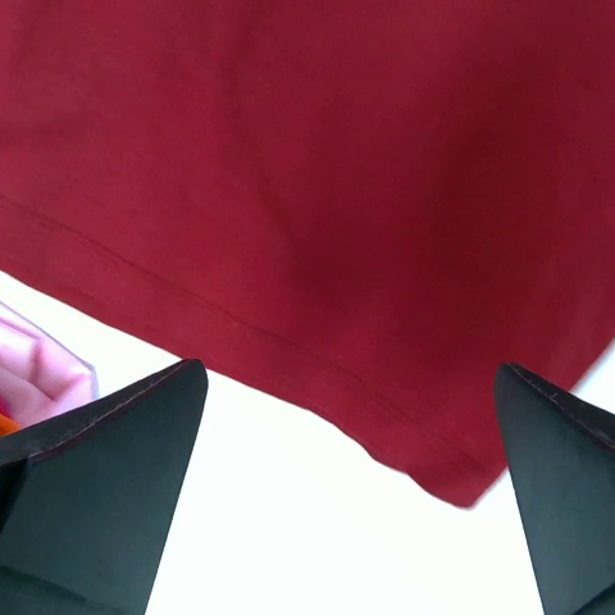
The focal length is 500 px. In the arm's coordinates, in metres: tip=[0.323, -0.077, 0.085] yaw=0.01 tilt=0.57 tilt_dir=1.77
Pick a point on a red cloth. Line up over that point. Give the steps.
Red cloth: pixel (360, 204)
Going straight down, the gripper lands at: (373, 307)
Offset right in the image: about -0.006 m
Offset up in the image: about 0.042 m
Image right, in the arm's axes = (cos(yaw), sin(yaw)) = (cos(0.01), sin(0.01)) = (1.000, 0.010)
Image up, in the arm's axes = (-sin(yaw), cos(yaw)) = (-0.010, 1.000)
Move = offset right * image right + offset up * image up = -0.006 * (1.000, 0.010) + 0.042 * (-0.010, 1.000) = (-0.006, 0.042) m
New position = tip + move = (0.323, -0.077) + (-0.006, 0.042) = (0.317, -0.035) m
Length of the move = sqrt((-0.006)^2 + 0.042^2) = 0.042 m
Lined up to begin with (within 0.02 m)? 0.042 >= 0.02, so no
